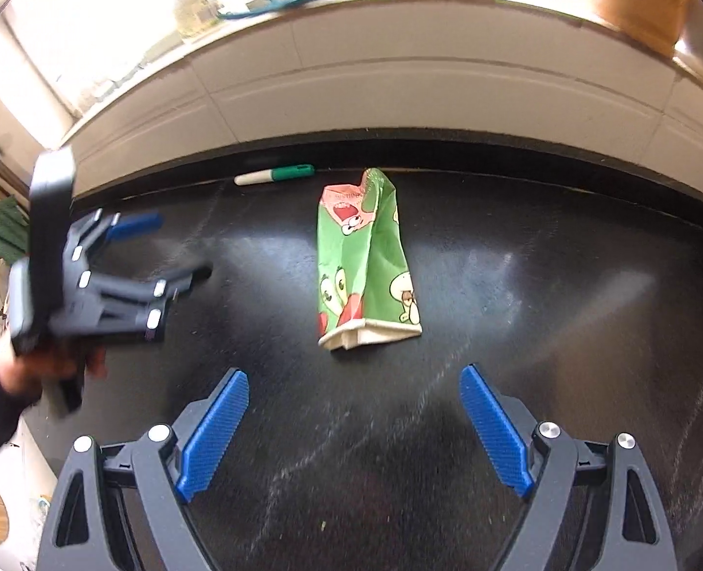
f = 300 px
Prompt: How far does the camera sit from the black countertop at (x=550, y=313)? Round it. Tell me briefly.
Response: Around 19cm.

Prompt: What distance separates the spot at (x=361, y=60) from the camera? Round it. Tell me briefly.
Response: About 20cm.

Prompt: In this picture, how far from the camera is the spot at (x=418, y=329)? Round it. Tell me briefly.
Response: 21cm or so.

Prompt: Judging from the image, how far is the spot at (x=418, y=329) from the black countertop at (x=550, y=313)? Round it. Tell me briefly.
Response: About 11cm, straight-line.

